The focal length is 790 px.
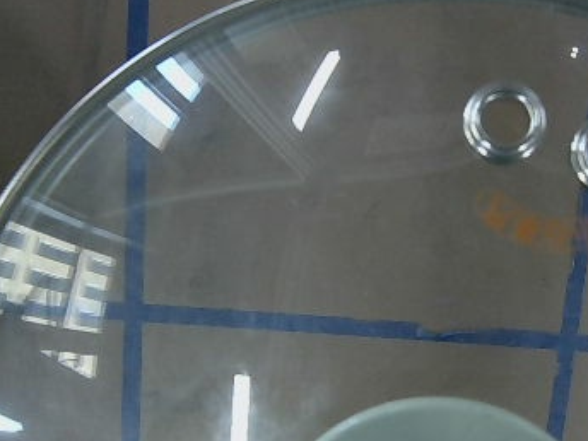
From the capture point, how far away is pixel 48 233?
8.10 inches

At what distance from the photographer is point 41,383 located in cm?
21.9

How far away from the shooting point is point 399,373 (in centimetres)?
41.7

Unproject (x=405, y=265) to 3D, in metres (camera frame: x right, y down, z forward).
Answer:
(0.054, 0.022, 0.381)

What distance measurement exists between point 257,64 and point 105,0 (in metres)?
0.234

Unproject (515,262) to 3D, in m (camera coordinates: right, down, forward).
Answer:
(0.112, 0.021, 0.392)

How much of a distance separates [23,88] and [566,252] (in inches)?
11.38

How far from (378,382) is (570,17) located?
269 mm

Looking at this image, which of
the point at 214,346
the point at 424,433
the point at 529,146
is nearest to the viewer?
the point at 424,433

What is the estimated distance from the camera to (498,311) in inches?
16.27

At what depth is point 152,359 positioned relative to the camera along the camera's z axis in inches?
14.15

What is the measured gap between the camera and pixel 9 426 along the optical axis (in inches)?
8.42

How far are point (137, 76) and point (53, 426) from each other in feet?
0.334

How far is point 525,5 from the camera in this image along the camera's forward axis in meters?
0.175

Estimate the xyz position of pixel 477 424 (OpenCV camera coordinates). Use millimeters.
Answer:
(35, 39, 144)

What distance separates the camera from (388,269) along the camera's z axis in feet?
1.259

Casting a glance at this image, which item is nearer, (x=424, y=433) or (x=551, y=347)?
(x=424, y=433)

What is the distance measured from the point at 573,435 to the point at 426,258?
0.472 feet

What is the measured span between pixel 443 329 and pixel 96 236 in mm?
244

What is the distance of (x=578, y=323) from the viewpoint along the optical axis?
419mm

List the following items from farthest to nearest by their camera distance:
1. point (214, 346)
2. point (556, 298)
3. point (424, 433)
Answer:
point (556, 298)
point (214, 346)
point (424, 433)

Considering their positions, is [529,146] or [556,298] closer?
[529,146]
